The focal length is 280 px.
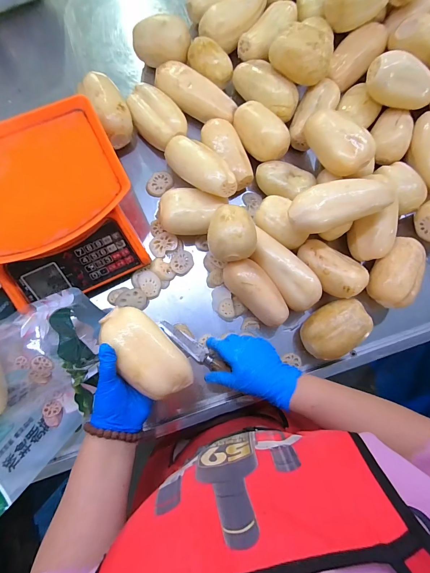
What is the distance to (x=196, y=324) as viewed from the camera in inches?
21.10

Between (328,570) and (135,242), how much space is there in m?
0.46

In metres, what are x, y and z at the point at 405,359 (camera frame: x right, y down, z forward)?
(1.128, 0.431, 1.671)

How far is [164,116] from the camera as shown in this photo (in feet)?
1.77

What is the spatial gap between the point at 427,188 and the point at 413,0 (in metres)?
0.40

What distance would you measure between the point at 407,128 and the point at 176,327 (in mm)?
615

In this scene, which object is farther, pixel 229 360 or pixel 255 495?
pixel 229 360

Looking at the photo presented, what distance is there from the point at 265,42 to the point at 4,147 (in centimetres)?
53.1

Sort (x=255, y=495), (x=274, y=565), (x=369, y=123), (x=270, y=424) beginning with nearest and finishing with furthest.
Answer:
1. (x=274, y=565)
2. (x=255, y=495)
3. (x=270, y=424)
4. (x=369, y=123)

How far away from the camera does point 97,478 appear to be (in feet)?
1.10

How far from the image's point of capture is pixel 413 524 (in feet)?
0.58

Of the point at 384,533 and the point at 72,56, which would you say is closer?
the point at 384,533

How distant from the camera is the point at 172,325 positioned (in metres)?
0.53

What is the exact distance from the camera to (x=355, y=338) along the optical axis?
48.4 cm

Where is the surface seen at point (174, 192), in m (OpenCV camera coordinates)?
(-0.074, -0.170, 0.511)

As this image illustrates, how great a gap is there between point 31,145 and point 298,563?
23.46 inches

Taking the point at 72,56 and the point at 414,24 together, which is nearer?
the point at 414,24

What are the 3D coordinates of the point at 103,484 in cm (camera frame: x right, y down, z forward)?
(-13.2, 23.4, 33.4)

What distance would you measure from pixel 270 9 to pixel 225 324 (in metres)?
0.68

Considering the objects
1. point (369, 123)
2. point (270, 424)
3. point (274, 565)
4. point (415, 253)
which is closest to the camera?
point (274, 565)

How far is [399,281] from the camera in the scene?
50.4 cm

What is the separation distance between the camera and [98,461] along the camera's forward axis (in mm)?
341

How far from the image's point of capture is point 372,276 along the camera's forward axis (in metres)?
0.54
